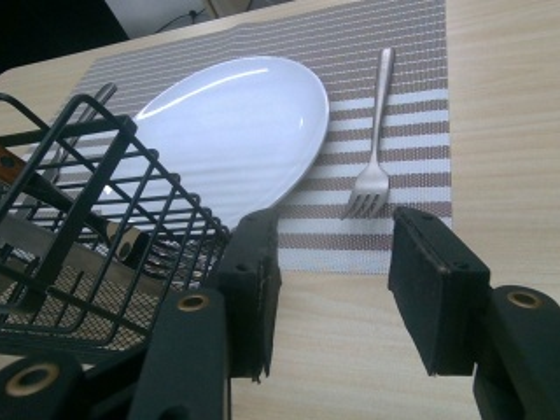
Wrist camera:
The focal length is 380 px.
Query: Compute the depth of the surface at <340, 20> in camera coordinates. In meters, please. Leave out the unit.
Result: 0.38
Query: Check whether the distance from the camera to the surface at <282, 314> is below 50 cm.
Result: yes
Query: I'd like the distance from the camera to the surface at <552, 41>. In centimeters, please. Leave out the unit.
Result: 27
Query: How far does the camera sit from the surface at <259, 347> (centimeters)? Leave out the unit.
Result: 8
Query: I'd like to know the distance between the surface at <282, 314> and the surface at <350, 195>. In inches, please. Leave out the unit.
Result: 3
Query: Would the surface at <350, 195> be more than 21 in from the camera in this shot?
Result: no
